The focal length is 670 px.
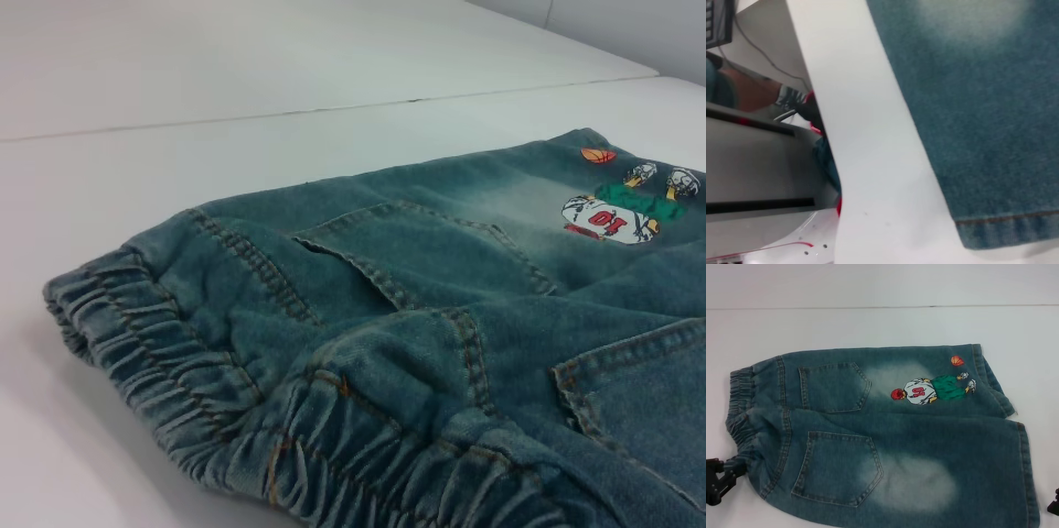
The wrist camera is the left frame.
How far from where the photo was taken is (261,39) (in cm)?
74.4

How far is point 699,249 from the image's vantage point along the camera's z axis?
37.3 centimetres

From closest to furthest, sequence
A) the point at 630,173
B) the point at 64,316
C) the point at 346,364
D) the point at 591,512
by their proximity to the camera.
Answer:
the point at 591,512
the point at 346,364
the point at 64,316
the point at 630,173

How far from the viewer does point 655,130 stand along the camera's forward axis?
2.229 feet

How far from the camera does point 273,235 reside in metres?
0.344

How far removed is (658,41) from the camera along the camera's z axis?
0.949 metres

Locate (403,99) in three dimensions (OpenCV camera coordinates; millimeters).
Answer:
(55, -161, 641)

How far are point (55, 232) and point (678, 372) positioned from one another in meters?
0.310

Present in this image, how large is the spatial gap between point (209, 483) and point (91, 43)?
1.752 ft

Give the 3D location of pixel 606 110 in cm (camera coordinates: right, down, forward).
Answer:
(27.5, -16.7, 71.6)

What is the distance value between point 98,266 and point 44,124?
0.727ft

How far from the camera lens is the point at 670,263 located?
35.8 cm

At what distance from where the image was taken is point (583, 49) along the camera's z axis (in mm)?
969

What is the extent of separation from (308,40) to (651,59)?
512 millimetres

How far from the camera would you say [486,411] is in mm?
264

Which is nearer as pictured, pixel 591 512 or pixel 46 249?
pixel 591 512

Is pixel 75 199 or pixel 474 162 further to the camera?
pixel 474 162

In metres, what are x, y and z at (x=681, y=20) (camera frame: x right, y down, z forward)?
(0.455, -0.337, 0.919)

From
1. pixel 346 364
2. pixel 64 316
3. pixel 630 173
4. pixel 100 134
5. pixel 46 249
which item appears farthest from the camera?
pixel 630 173

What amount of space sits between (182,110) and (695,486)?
42.6 cm

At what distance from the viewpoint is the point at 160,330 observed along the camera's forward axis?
0.905ft

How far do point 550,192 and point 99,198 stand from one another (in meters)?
0.312

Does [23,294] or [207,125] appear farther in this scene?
[207,125]
